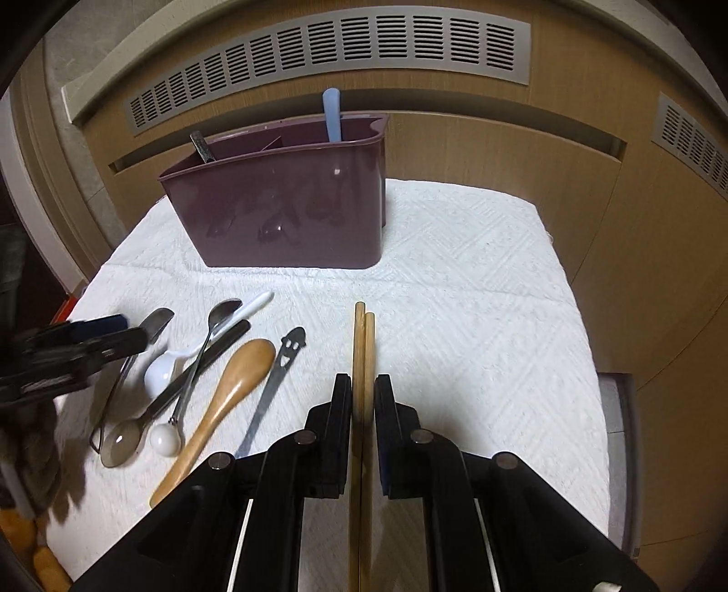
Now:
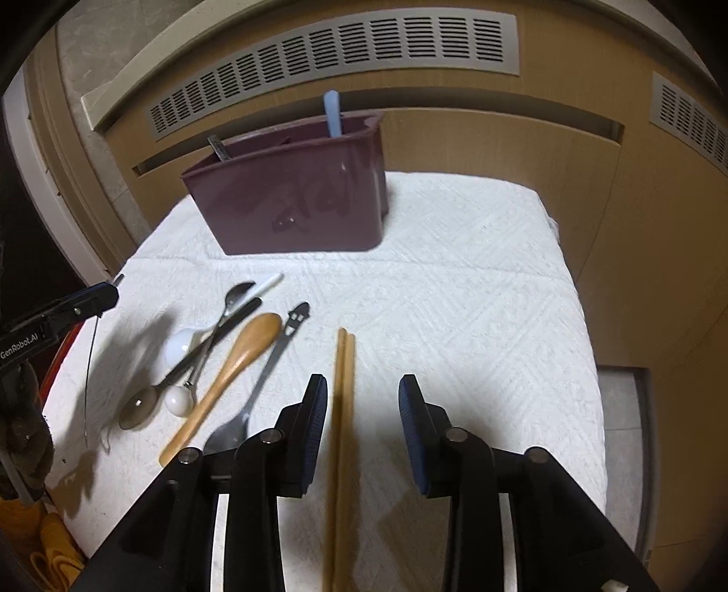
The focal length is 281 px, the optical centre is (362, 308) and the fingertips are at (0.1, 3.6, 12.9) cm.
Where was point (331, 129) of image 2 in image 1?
[329, 131]
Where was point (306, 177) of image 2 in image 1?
[297, 182]
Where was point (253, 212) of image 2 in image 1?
[237, 218]
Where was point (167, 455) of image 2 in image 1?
[159, 496]
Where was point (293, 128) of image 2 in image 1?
[285, 127]
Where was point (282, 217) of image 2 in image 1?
[268, 225]
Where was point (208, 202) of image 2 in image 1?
[187, 204]
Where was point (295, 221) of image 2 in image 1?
[283, 230]
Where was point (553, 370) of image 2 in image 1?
[564, 400]
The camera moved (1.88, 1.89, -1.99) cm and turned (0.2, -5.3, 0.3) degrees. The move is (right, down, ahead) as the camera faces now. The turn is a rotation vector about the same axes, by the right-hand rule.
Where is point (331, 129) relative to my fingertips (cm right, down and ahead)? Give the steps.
Same point in image 1: (329, 131)
Lens distortion: significant, but it mostly cancels in the depth
Corrected for the turn = (329, 131) rotated by (-0.2, 5.3, -0.3) degrees = (354, 134)
Disparity in x = 354 - 331 = 23 px
Pixels from centre = 354 - 362 = -8 px
Depth = (focal length × move right - pixels from centre × move ahead) / disparity = (281 × 1.88 - (-8) × (-1.99)) / 23 = (528.28 - 15.92) / 23 = 512.36 / 23 = 22.3 cm
Right of the camera ≈ -2.9 cm
Down from the camera ≈ -16.8 cm
From the fingertips = (right, down, depth) - fingertips = (-2.9, -16.8, 22.3) - (0.1, 3.6, 12.9) = (-3.0, -20.4, 9.4) cm
Would the fingertips close on that exact spot? no
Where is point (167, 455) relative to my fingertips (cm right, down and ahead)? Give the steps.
Same point in image 1: (159, 496)
Lens distortion: too large to triangulate
Estimated depth ≈ 14.2 cm
Right of the camera ≈ -13.7 cm
Down from the camera ≈ 10.3 cm
From the fingertips = (right, down, depth) - fingertips = (-13.7, 10.3, 14.2) - (0.1, 3.6, 12.9) = (-13.8, 6.7, 1.3) cm
Would the fingertips close on that exact spot? no
